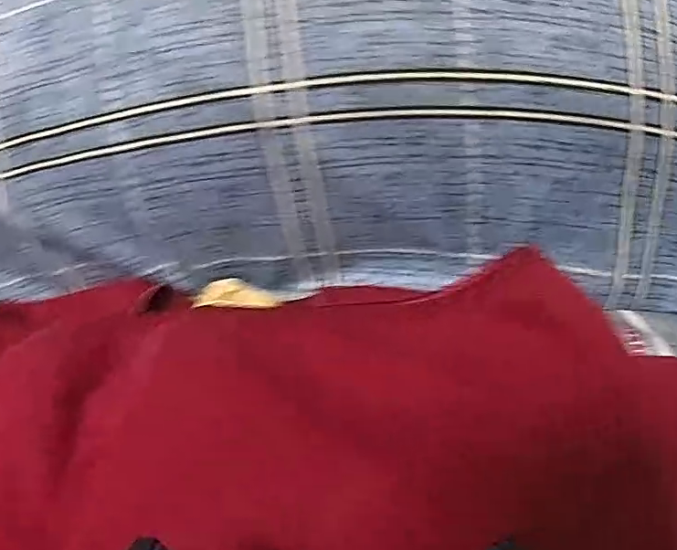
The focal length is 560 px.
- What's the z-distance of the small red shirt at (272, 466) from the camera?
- Roughly 0.169 m from the viewpoint.
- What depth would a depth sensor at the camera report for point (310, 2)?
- I'd say 0.216 m.
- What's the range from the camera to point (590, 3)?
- Close to 0.196 m.
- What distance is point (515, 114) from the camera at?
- About 0.220 m.
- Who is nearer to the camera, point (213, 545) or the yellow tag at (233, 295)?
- Closer: point (213, 545)
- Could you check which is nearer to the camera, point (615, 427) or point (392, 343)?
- The closer one is point (615, 427).
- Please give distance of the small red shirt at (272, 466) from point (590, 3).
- I get 0.217 m.
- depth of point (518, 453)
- It's about 0.159 m away.
